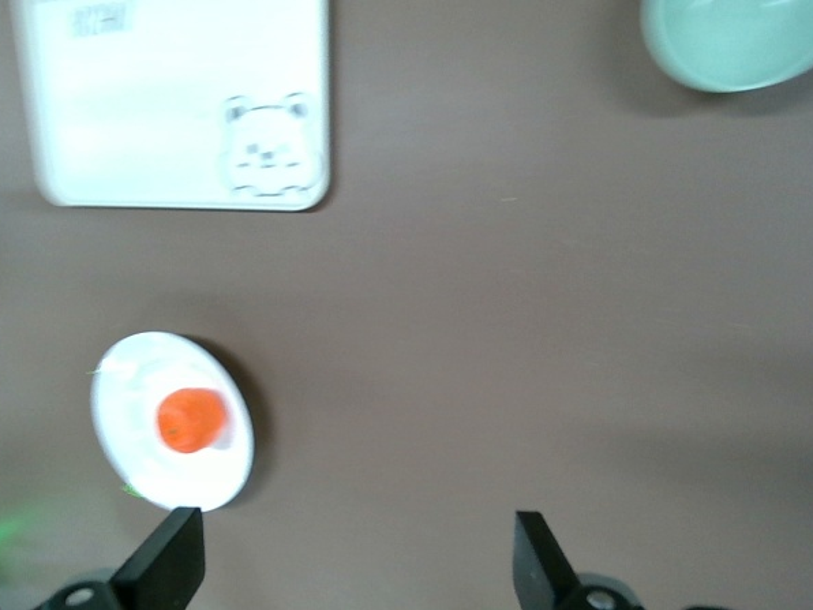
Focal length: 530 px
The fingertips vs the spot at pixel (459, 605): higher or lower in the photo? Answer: higher
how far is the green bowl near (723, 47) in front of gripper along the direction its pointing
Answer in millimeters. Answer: 250
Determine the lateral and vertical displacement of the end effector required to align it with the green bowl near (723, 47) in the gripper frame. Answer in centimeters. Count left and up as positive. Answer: (-25.4, 24.1)
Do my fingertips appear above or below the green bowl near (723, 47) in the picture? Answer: below
